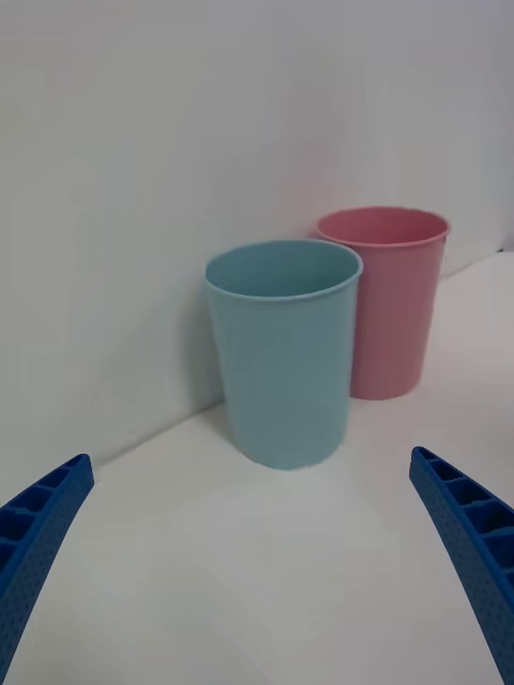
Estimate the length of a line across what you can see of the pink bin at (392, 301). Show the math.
Real size ≈ 25.6 cm
Edge pixels: (375, 206), (417, 382)
Size in the image = √((417 - 375)² + (382 - 206)²) = 181 px
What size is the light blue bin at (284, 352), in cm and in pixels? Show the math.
Real size ≈ 26.7 cm
Edge pixels: (283, 241), (283, 469)
Size in the image = 469 - 241 = 228 px
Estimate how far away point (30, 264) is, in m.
0.39
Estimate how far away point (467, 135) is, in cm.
73.6
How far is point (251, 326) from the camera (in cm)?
38.6
